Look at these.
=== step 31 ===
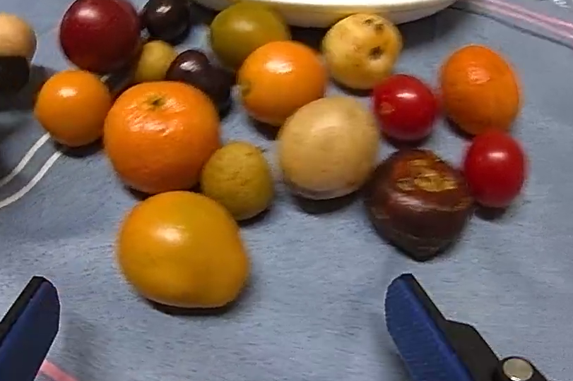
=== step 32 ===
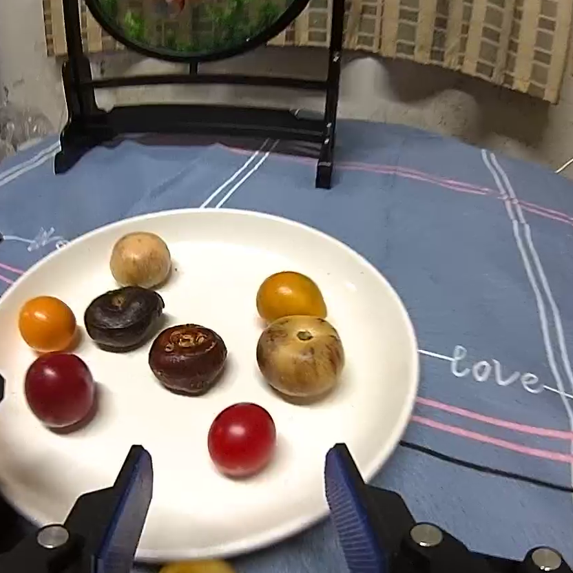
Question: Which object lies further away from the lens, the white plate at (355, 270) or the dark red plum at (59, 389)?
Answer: The white plate, it's more distant.

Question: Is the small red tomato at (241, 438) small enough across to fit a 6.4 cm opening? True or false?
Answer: true

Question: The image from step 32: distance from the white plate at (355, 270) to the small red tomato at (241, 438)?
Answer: My estimate is 14.4 cm.

